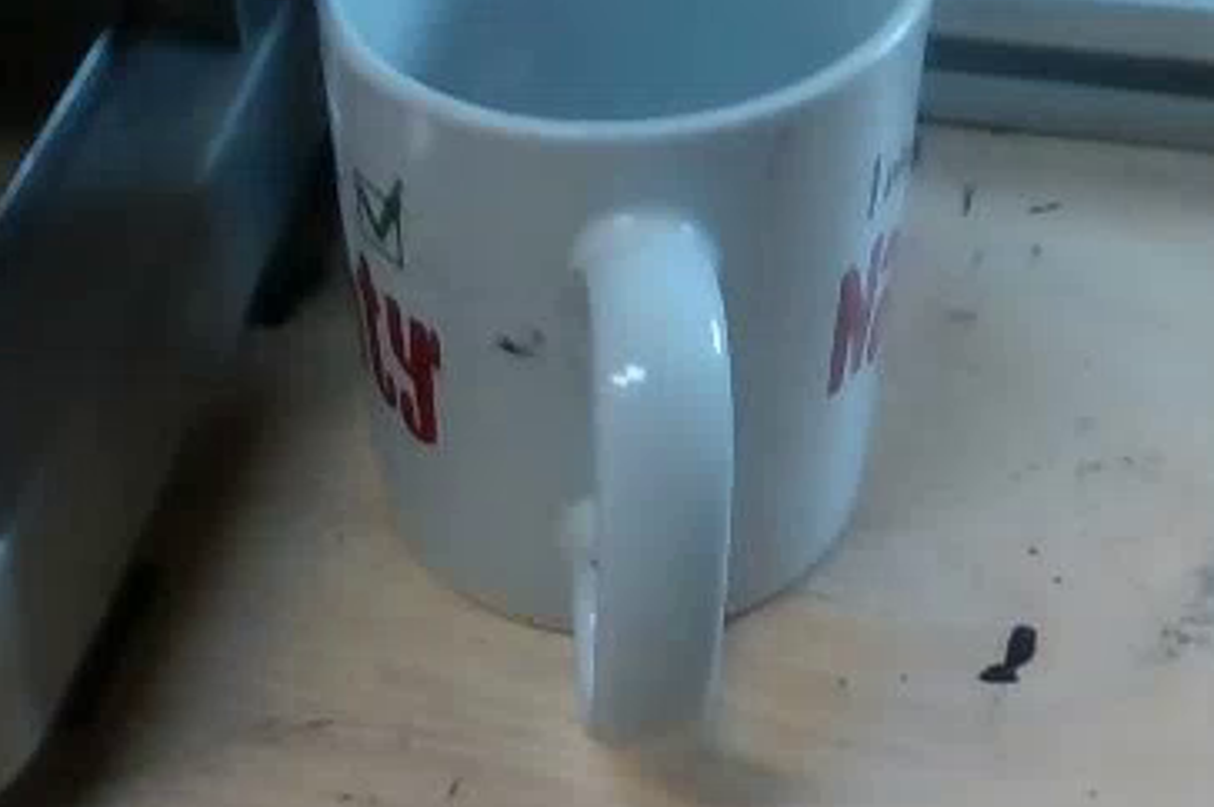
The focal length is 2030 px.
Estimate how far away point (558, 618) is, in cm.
31.3
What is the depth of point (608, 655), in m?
0.256
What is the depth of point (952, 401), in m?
0.342
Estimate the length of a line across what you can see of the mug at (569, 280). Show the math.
Real size ≈ 7.5 cm
Opposite edges: (351, 280), (888, 280)
Apparent size = 888 - 351 = 537 px
